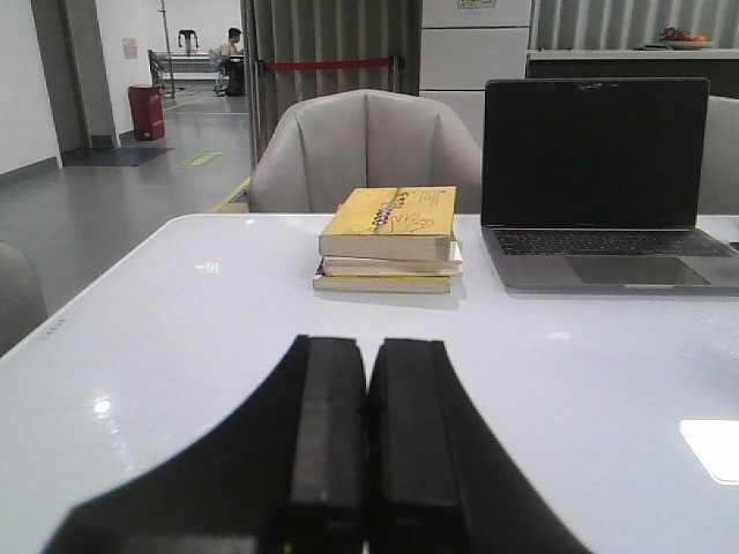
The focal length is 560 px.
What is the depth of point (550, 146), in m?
0.79
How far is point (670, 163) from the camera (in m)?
0.79
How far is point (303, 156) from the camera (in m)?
1.13
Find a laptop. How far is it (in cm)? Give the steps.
Location: (591, 161)
Edges: (483, 185), (699, 185)
Size in pixels = 699 - 483 = 216 px
True size ≈ 29.7 cm
Distance from the camera = focal length * true size / size in pixels = 560 * 29.7 / 216 = 77.0 cm
